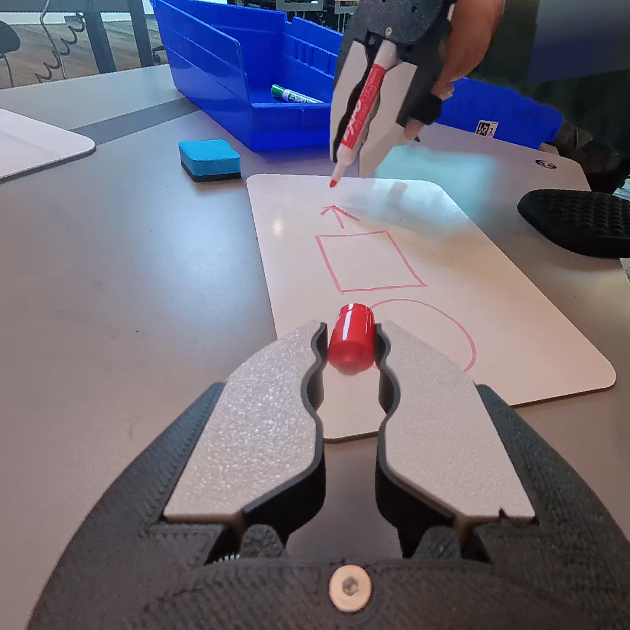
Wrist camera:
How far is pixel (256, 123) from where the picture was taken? 42.7 centimeters
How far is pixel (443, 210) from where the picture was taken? 38.8 centimeters
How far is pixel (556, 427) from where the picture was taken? 18.8 centimeters
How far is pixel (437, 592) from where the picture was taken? 4.4 centimeters
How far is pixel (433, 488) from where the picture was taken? 6.3 centimeters
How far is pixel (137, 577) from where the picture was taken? 5.4 centimeters
